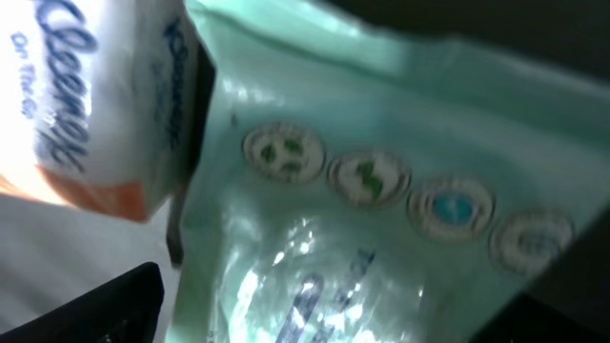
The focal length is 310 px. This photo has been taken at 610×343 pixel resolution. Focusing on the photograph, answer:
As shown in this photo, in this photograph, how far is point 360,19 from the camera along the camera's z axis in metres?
0.061

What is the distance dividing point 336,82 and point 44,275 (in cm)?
12.4

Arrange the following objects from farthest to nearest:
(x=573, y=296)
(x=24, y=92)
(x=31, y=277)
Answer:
(x=31, y=277) > (x=573, y=296) > (x=24, y=92)

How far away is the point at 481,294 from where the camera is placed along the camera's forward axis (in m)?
0.078

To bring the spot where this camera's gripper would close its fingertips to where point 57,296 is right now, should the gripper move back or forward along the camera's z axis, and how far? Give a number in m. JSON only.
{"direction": "forward", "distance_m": 0.020}

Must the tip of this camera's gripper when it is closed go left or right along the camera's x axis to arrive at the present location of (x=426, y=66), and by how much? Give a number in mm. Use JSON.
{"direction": "right", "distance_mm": 25}

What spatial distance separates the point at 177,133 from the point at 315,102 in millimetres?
32

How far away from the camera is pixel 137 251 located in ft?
0.328

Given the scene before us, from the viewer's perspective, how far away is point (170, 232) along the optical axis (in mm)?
95

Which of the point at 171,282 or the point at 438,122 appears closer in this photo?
the point at 438,122

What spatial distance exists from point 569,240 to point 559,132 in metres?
0.031

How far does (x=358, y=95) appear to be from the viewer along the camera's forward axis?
0.211 feet

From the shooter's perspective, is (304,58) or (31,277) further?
(31,277)

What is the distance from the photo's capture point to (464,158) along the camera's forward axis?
0.221 ft

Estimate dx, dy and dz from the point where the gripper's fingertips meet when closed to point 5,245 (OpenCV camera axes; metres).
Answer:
(-0.101, -0.009, 0.008)

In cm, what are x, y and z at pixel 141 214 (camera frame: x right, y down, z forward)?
(-3.5, 0.9, 6.4)

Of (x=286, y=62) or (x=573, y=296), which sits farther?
(x=573, y=296)

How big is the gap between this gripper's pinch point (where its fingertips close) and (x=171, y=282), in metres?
0.046

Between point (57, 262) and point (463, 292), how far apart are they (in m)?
0.130

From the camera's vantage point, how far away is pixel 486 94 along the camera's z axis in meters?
0.063

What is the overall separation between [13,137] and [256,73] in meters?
0.045

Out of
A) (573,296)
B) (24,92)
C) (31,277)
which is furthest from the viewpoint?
(31,277)

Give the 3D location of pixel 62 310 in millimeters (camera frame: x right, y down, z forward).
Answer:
(-52, 30, 66)

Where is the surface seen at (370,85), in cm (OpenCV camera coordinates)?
(1.3, -1.8, 6.4)

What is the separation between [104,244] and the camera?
10.0 centimetres

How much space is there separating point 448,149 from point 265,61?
0.044 metres

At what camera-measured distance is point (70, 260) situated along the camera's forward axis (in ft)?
0.346
